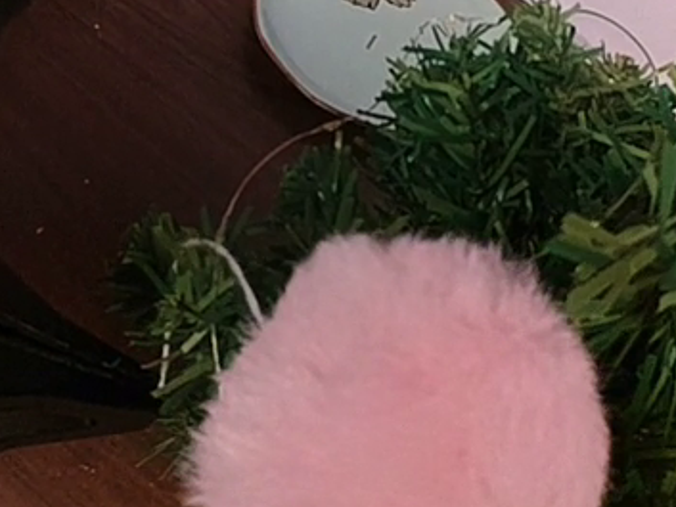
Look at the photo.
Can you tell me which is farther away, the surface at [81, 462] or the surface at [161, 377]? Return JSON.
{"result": "surface at [81, 462]"}

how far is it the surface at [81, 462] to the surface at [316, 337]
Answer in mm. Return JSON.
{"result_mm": 273}

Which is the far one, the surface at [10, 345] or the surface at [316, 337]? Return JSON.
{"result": "surface at [10, 345]"}

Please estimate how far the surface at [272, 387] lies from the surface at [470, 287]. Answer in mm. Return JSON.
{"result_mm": 21}

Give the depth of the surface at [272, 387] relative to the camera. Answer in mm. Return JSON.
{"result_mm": 62}

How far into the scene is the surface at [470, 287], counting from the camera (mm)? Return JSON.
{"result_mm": 62}

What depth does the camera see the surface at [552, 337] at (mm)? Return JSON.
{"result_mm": 61}

